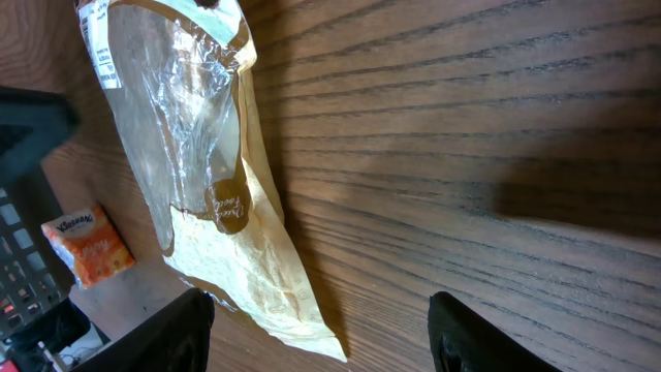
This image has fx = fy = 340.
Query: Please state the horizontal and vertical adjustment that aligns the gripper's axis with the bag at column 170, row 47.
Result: Left 0.062 meters; up 0.066 meters.
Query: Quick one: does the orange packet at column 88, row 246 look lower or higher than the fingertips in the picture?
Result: Higher.
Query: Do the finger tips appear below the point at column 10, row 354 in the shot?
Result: No.
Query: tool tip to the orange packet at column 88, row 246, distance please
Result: 0.333 meters.
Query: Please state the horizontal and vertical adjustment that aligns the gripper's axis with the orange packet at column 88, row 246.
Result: Left 0.238 meters; down 0.120 meters.
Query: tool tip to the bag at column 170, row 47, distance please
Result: 0.114 meters.
